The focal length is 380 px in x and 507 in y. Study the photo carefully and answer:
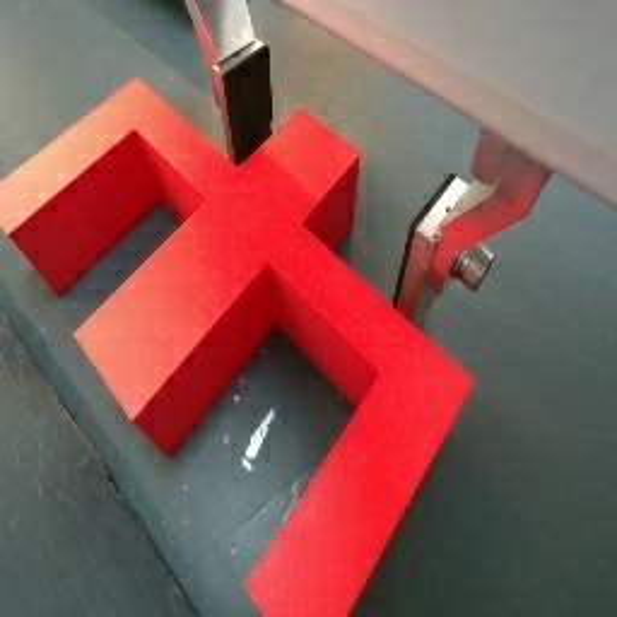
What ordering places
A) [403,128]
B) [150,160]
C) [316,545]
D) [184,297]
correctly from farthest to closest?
1. [403,128]
2. [150,160]
3. [184,297]
4. [316,545]

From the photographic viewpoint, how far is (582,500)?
116mm

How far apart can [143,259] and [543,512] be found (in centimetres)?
16.1

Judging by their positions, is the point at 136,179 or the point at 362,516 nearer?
the point at 362,516

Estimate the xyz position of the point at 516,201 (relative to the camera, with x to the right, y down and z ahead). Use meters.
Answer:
(0.054, -0.020, 0.093)

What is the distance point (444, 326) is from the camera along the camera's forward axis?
0.141 meters

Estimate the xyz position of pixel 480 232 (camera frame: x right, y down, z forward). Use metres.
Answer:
(0.050, -0.016, 0.104)

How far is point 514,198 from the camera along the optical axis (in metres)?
0.093

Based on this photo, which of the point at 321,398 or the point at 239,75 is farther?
the point at 239,75

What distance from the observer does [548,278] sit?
14.8cm

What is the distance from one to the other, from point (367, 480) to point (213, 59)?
5.26 inches

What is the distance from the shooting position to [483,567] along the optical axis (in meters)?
0.110

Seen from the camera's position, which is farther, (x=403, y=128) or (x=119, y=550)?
(x=403, y=128)

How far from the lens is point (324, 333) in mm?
117

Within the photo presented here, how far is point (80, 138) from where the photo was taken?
0.144 meters

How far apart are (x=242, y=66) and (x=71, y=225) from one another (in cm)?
8.2

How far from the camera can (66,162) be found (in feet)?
0.455

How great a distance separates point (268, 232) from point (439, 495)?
3.28 inches

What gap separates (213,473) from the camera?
12.3 cm

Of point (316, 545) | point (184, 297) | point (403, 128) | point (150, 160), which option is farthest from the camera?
point (403, 128)

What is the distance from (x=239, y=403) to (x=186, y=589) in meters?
0.045

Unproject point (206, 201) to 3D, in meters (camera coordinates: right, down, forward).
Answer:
(-0.033, -0.028, 0.129)

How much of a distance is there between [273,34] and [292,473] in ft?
0.618
